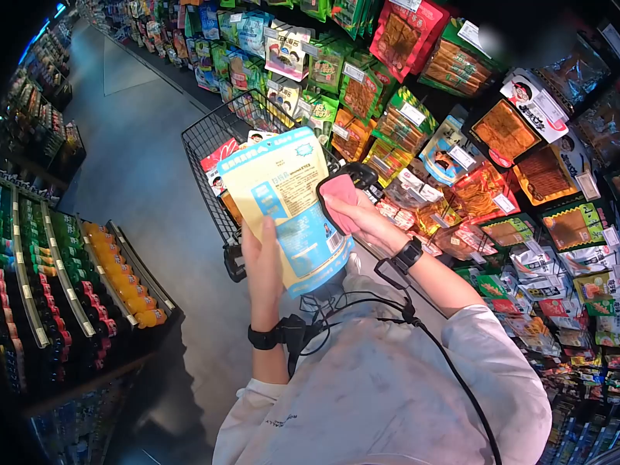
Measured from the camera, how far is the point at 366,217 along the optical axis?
40.6 centimetres

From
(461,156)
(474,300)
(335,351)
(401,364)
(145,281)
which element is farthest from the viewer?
(145,281)

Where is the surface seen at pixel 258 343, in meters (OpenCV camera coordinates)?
(-0.086, 0.177, 0.349)

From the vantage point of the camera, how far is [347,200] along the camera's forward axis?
41.4cm

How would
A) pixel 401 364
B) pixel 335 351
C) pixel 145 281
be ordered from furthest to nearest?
pixel 145 281, pixel 335 351, pixel 401 364

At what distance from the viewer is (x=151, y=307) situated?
3.921 ft

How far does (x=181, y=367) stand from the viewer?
1.39 meters

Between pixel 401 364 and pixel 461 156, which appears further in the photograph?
pixel 461 156

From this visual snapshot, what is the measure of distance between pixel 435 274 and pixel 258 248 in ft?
0.99

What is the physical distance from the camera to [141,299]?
117.1 centimetres

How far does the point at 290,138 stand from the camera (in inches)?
15.04

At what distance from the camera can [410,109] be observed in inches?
20.99

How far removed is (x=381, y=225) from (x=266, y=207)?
0.20 m

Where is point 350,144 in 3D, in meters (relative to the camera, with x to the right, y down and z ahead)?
(0.176, -0.395, 1.009)

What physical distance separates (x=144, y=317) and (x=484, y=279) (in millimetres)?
1910

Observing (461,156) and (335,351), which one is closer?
(335,351)

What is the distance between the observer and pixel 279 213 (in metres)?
0.36

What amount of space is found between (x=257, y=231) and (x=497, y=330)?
398 mm

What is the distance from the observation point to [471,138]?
0.51 meters

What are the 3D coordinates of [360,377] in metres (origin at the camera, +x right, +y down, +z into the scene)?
(0.069, 0.213, 0.297)

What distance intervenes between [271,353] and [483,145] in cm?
70.4

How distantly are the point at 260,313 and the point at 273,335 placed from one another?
0.162 ft
